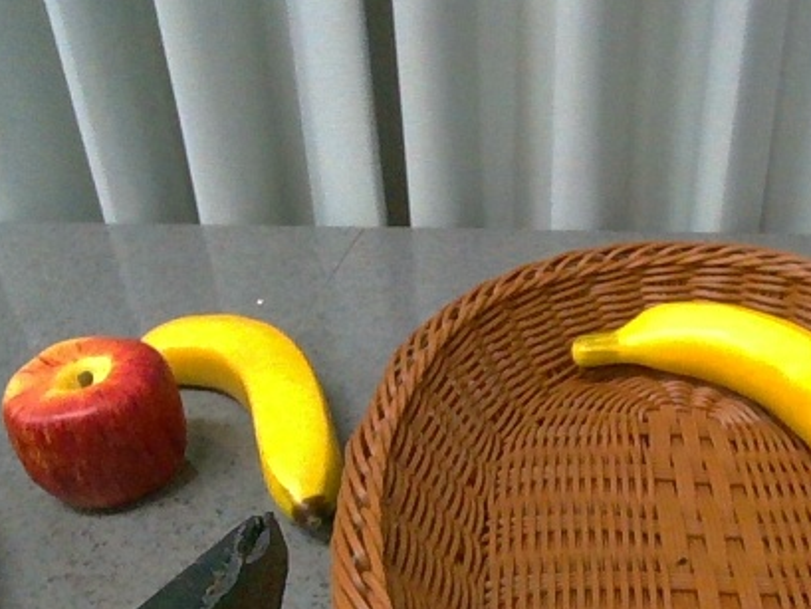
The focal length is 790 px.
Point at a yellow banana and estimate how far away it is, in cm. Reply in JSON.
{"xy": [738, 348], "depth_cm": 36.8}
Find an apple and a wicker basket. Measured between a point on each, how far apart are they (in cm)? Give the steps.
Apple: at (94, 413), depth: about 31.2 cm
Wicker basket: at (619, 602), depth: about 27.7 cm
Gap in the image plane: about 21.4 cm
Depth gap = 31.2 - 27.7 = 3.5 cm
Straight-line distance = sqrt(gap in the image plane^2 + depth gap^2) = sqrt(21.4^2 + 3.5^2) = 21.7 cm
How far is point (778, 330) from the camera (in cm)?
36.7
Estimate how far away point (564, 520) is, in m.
0.314
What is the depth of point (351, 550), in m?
0.231
